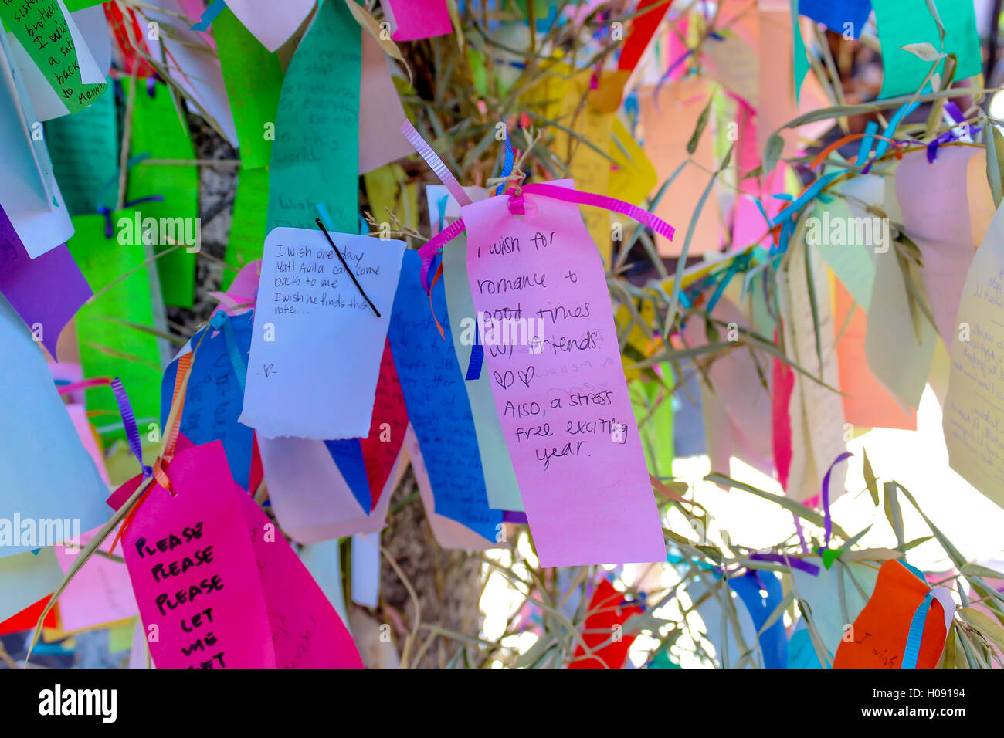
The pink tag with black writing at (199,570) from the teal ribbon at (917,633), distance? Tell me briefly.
Roughly 370 millimetres in a straight line.
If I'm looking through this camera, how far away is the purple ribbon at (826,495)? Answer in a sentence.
Its depth is about 550 millimetres.
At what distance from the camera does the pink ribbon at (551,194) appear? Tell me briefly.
Roughly 444 millimetres from the viewpoint.
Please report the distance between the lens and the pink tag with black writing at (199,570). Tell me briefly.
464 millimetres from the camera.
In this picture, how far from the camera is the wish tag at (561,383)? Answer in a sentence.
It's roughly 442 millimetres from the lens.
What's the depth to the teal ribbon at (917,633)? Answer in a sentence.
Its depth is about 461 millimetres.
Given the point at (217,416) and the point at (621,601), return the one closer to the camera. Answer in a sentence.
That would be the point at (217,416).
